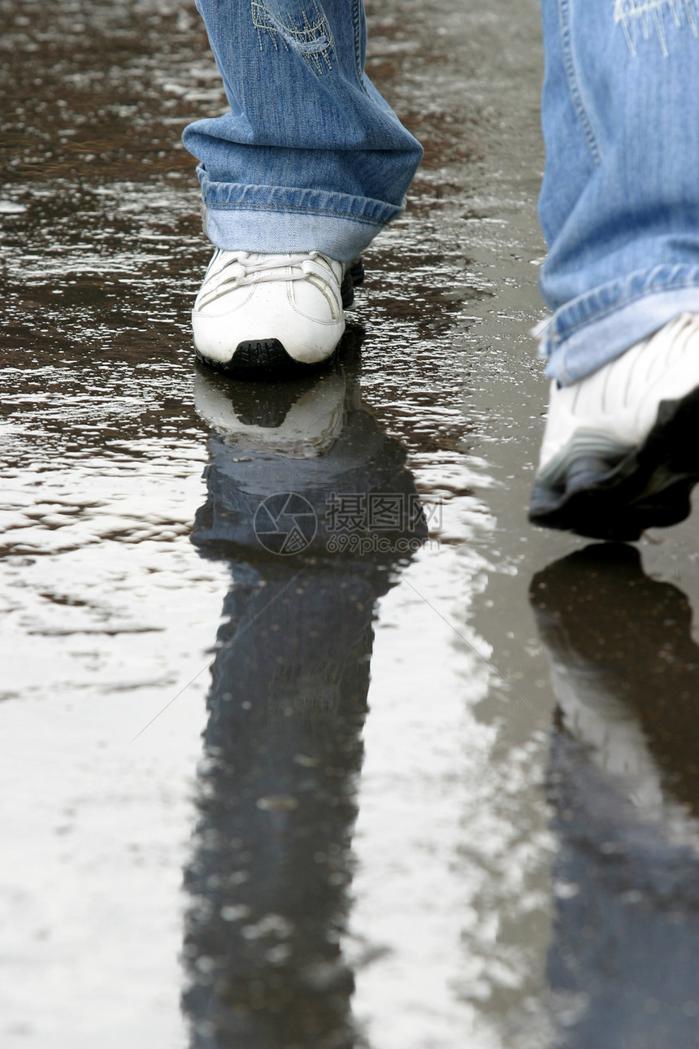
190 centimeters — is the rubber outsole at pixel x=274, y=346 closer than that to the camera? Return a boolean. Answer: True
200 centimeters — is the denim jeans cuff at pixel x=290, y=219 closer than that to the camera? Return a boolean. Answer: True
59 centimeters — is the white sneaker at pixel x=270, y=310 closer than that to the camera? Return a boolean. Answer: False
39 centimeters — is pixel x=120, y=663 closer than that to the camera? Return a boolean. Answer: False
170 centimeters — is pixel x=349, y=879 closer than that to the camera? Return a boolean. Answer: True
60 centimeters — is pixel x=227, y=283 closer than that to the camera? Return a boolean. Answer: False
